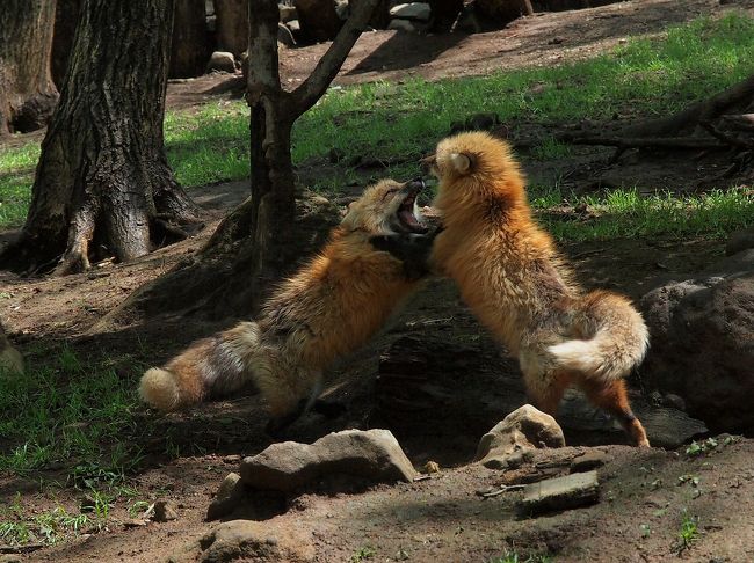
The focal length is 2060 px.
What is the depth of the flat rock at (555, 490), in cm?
897.7
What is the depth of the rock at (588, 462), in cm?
978.1
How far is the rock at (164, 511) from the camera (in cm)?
1136.7
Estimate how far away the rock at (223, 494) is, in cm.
1071.9
